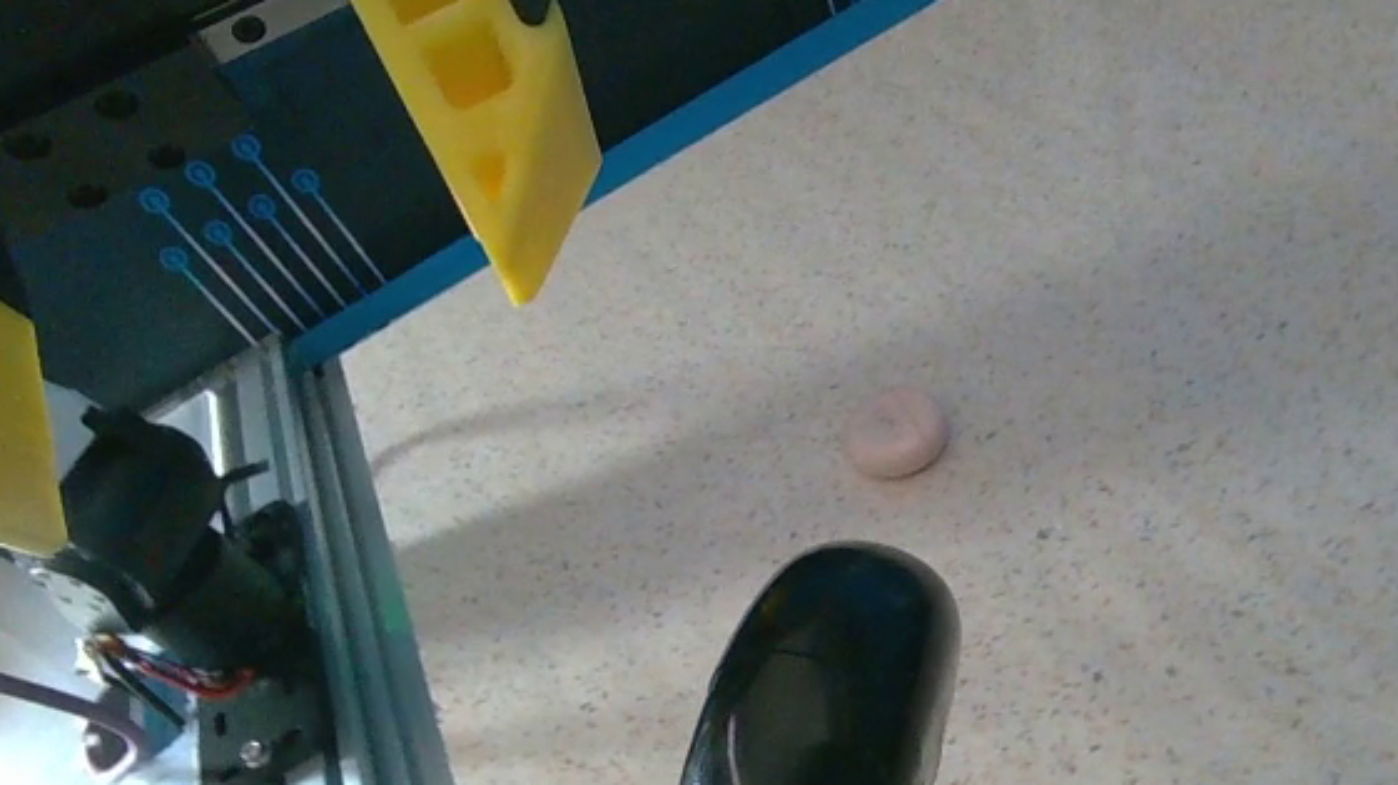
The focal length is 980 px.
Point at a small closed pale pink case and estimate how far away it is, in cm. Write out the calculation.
Position in the image: (893, 429)
Opposite edges: (853, 463), (939, 408)
Apparent span = √((939 − 853)² + (463 − 408)²) = 102 px
Physical span ≈ 4.8 cm
Distance from the camera = focal length × physical span / apparent span = 980 × 4.8 / 102 = 46.1 cm
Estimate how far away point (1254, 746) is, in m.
0.34
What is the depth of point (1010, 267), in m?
0.53
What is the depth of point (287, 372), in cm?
73.0
